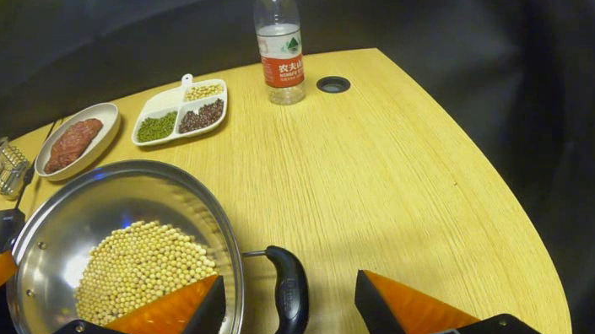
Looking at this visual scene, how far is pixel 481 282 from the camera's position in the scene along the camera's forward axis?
0.175 m

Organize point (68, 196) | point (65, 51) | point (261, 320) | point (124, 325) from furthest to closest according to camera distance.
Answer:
1. point (65, 51)
2. point (68, 196)
3. point (261, 320)
4. point (124, 325)

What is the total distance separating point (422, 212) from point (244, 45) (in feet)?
1.552

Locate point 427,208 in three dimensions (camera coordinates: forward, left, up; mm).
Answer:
(240, -123, -42)

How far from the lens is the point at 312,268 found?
0.689 feet

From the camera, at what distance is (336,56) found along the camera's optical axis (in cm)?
52.2

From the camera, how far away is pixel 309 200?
0.263m

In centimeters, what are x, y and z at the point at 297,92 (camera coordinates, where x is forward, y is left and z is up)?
(39.0, -0.1, 12.3)

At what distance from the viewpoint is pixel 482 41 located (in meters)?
0.515

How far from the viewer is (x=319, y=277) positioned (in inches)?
8.00

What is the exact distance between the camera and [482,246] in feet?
0.658

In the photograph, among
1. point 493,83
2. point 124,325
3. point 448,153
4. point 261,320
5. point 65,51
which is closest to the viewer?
point 124,325

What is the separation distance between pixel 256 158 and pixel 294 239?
12.9cm

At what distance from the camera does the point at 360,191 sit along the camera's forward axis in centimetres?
26.4

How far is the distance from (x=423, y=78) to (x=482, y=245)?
0.540m

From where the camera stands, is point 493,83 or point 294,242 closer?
point 294,242

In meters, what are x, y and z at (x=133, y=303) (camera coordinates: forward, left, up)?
(0.189, 0.146, -0.137)

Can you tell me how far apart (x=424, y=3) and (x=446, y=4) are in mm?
61

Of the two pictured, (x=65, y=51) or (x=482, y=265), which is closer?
(x=482, y=265)

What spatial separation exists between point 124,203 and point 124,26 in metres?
0.421

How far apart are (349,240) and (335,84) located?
0.300 m

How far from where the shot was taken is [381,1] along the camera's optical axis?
460 millimetres

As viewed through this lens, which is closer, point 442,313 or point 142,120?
point 442,313
